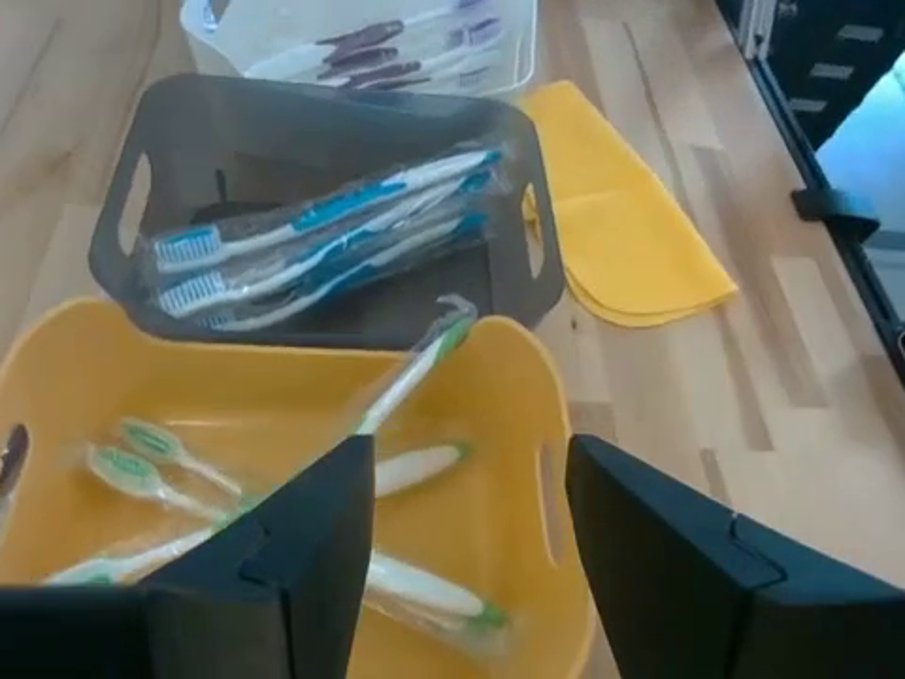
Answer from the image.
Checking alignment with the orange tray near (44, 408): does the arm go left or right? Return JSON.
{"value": "left"}
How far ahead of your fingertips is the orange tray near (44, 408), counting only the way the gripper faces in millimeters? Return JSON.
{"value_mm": 112}
